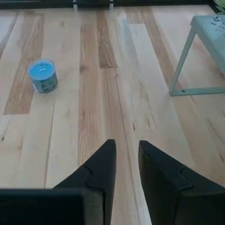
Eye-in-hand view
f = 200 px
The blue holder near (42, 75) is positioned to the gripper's left.
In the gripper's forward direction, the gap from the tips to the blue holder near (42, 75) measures 271 mm.
